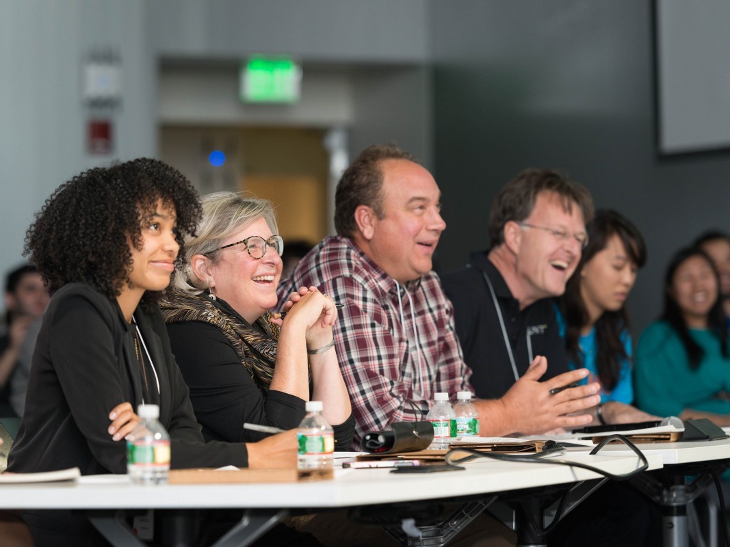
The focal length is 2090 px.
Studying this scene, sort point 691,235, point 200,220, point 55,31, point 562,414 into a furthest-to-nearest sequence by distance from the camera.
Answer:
point 55,31 > point 691,235 > point 562,414 > point 200,220

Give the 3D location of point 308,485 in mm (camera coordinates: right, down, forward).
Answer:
(-84, 312, 3086)

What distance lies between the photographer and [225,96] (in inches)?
665

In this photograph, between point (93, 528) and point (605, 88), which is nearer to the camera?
point (93, 528)

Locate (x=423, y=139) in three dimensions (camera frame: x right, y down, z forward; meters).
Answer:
(0.46, -1.04, 16.22)

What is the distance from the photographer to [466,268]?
690 cm

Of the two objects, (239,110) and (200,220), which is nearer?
(200,220)

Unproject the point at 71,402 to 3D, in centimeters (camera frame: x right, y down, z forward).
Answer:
(-51, 22, 364)

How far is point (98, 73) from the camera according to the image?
1378 cm

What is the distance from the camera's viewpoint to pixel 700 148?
1086cm

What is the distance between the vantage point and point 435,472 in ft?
11.3

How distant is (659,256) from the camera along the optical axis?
37.0ft

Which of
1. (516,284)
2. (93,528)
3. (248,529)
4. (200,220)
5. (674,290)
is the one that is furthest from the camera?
(674,290)

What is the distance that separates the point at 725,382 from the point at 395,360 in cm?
279

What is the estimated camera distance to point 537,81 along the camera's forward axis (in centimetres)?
1377

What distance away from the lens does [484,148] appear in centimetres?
1473

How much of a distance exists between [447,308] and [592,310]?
1.38 m

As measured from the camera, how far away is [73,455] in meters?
3.79

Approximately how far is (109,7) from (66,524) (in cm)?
1063

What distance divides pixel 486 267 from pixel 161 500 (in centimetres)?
396

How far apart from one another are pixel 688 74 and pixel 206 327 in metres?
6.75

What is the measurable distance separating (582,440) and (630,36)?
7.11m

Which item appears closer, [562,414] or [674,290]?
[562,414]
